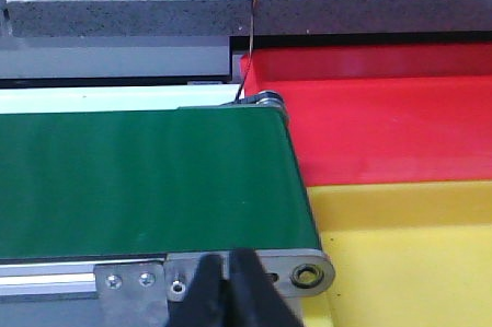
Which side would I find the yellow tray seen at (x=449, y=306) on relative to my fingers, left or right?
right
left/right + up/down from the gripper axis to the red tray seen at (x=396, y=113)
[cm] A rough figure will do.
16 to the right / 8 down
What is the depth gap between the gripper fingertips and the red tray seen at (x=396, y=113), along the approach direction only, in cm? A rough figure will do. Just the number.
41
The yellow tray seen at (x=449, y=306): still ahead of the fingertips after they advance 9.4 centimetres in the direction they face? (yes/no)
yes
